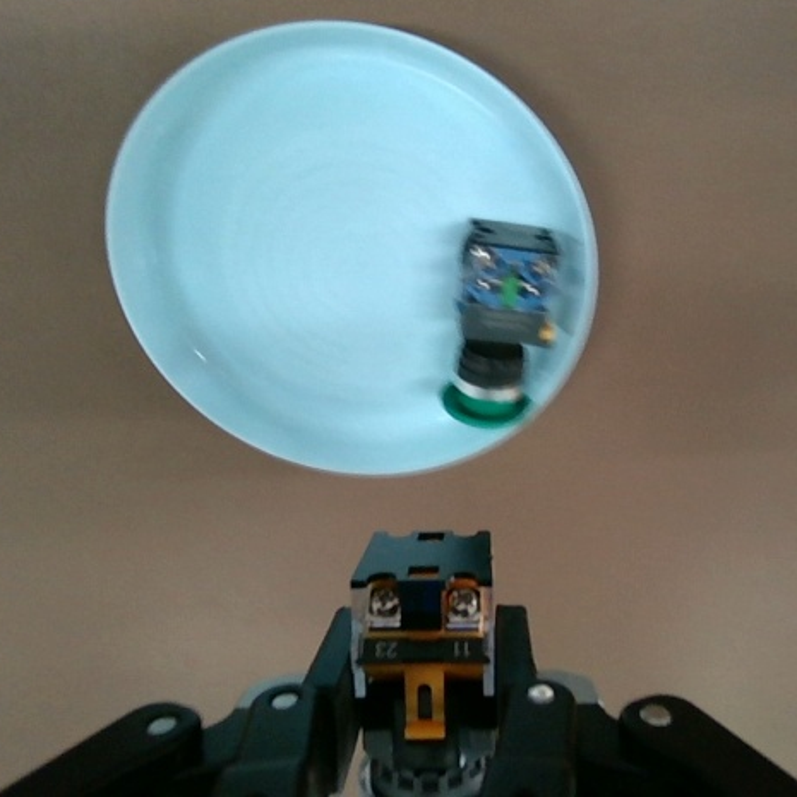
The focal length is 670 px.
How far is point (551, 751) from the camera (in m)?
0.096
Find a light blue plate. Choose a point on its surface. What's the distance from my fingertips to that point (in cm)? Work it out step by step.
Where the fingertips would meet: pixel (431, 644), depth ≈ 16.4 cm
Light blue plate: pixel (302, 179), depth ≈ 25.2 cm
Ahead = object depth - fingertip depth = 25.2 - 16.4 = 8.8 cm
Right of the fingertips ≈ -5.5 cm
Down from the fingertips ≈ -14.4 cm
Total distance = √(ahead² + right² + down²) = √(8.8² + (-5.5)² + (-14.4)²) = 17.7 cm
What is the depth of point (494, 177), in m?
0.251
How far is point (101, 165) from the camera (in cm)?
25.0
